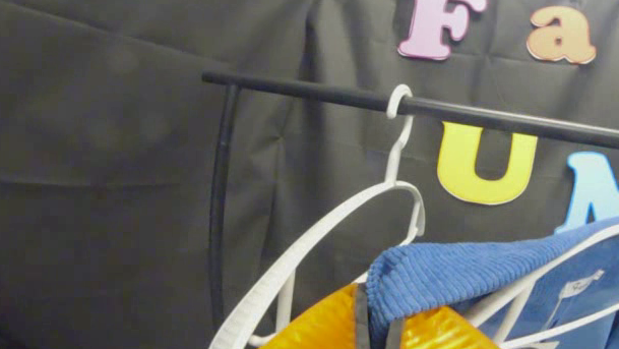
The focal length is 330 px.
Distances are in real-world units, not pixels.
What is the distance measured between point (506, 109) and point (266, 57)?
80.9 centimetres

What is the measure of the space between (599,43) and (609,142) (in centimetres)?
99.1

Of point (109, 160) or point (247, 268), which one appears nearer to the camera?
point (109, 160)

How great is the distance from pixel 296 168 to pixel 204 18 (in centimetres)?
58.8

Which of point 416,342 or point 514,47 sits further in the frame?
point 514,47

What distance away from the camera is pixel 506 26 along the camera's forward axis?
2.761 ft

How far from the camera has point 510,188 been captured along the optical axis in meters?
0.831

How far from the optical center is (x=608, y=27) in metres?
0.654

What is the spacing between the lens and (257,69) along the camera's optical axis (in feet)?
3.215

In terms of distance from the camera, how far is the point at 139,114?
71.0 cm

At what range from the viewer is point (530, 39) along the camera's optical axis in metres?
0.808

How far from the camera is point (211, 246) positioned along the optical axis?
0.440 metres

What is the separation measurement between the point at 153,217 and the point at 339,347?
0.817 meters

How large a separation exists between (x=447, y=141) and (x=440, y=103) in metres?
0.739

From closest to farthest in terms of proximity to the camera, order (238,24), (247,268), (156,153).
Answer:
(156,153) → (238,24) → (247,268)

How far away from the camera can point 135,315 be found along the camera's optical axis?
28.99 inches

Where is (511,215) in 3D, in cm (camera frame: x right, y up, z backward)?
(58.3, -16.4, -82.2)

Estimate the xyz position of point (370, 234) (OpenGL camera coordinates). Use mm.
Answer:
(173, -206, -938)

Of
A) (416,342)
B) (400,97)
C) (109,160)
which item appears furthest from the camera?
(109,160)

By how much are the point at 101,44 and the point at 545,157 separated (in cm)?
124.9

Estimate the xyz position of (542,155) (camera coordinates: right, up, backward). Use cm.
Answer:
(69.0, 3.5, -79.1)

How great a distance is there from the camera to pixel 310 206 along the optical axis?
1.013 m

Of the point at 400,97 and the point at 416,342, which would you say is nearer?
the point at 416,342
